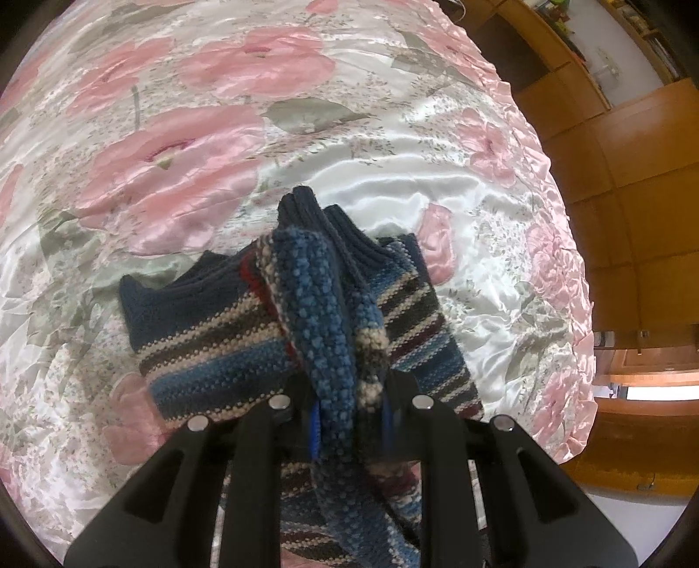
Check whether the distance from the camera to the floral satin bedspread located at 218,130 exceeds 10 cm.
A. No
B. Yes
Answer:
B
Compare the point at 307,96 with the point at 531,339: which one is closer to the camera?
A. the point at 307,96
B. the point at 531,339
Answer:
A
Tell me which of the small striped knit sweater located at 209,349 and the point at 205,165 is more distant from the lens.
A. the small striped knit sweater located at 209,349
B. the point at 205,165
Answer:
B
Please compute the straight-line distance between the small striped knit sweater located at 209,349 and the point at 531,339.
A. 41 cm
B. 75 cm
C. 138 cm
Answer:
A
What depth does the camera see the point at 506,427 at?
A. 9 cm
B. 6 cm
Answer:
B
